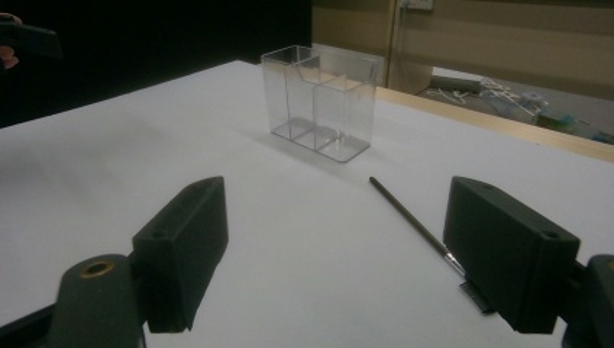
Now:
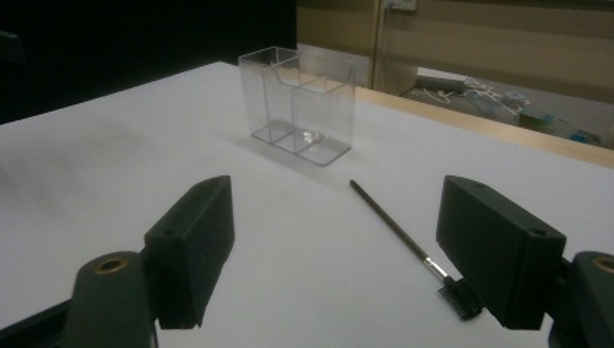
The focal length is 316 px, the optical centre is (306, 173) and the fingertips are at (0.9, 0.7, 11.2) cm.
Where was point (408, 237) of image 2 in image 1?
[430, 233]
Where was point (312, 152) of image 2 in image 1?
[332, 150]
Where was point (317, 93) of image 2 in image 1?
[339, 91]
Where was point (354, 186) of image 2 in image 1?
[373, 183]
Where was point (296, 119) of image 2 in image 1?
[316, 117]
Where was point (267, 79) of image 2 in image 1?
[289, 77]
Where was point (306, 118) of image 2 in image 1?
[326, 116]
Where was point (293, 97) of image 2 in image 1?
[314, 95]
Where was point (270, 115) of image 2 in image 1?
[290, 113]
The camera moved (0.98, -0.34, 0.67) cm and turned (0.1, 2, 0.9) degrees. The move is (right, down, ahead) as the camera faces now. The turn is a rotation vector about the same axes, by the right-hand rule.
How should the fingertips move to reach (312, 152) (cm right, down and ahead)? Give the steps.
Match in image 1: (332, 150)
Lens distortion: small
Corrected for the turn = (332, 150) rotated by (-0.1, -2, -0.9) degrees = (321, 150)
Shift in x = 321 - 312 = 9 px, too small to triangulate
Estimated depth ≈ 35.3 cm
Right of the camera = (x - centre x) · depth / focal length = (312 - 306) · 35.3 / 316 = 0.7 cm
Down from the camera = (y - centre y) · depth / focal length = (152 - 173) · 35.3 / 316 = -2.3 cm
Offset = (right, down, depth) - fingertips = (0.7, -2.3, 35.3) - (0.9, 0.7, 11.2) = (-0.2, -3.0, 24.1) cm
Would closing now pinch that exact spot? no
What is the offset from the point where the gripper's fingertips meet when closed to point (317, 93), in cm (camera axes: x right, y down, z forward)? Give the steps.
Match in image 1: (339, 91)
Lens distortion: small
Corrected for the turn = (339, 91) rotated by (-0.1, -2, -0.9) degrees = (327, 91)
Shift in x = 327 - 317 = 10 px
Pixels from centre = 327 - 306 = 21 px
Depth = (focal length · move right - pixels from centre · move ahead) / shift = (316 · 0.98 - 21 · 0.67) / 10 = (309.68 - 14.07) / 10 = 295.61 / 10 = 29.6 cm
Right of the camera = (x - centre x) · depth / focal length = (317 - 306) · 29.6 / 316 = 1.0 cm
Down from the camera = (y - centre y) · depth / focal length = (93 - 173) · 29.6 / 316 = -7.5 cm
Offset = (right, down, depth) - fingertips = (1.0, -7.5, 29.6) - (0.9, 0.7, 11.2) = (0.1, -8.2, 18.4) cm
Would closing now pinch that exact spot? no
